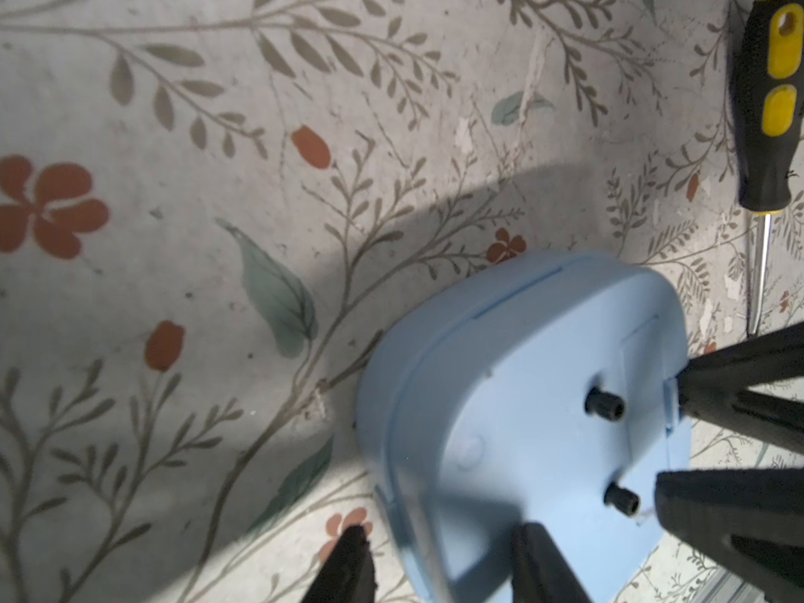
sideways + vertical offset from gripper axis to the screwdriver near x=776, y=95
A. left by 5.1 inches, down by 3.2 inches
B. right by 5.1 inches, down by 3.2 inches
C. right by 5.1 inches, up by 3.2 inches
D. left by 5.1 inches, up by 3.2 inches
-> C
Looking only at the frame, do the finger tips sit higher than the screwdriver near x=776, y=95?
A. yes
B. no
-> B
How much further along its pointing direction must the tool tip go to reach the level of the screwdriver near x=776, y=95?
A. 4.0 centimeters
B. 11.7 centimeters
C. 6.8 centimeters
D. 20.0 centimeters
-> B
